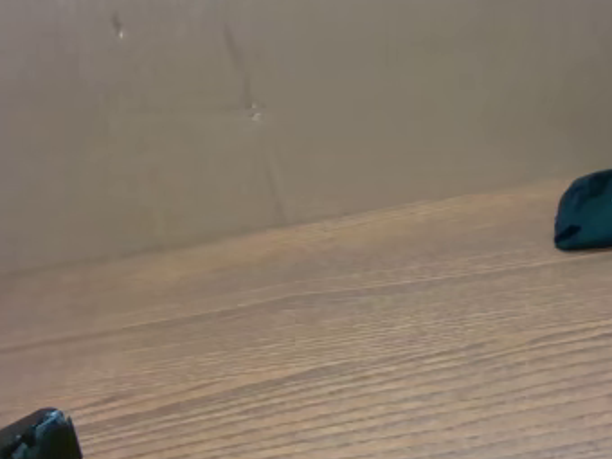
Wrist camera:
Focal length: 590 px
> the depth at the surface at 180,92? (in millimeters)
592 millimeters
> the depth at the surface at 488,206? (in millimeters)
578 millimeters
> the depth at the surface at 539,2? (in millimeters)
521 millimeters
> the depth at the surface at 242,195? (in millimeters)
642 millimeters
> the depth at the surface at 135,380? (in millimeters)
456 millimeters
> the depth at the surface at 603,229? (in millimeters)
458 millimeters
